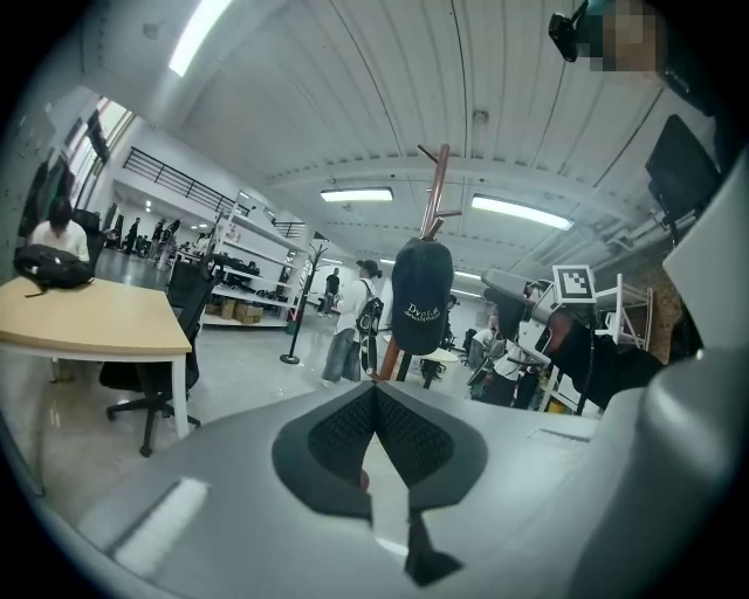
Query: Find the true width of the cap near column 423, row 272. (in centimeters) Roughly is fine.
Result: It measures about 12 cm.
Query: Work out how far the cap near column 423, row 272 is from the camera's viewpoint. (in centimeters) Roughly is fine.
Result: Close to 34 cm.
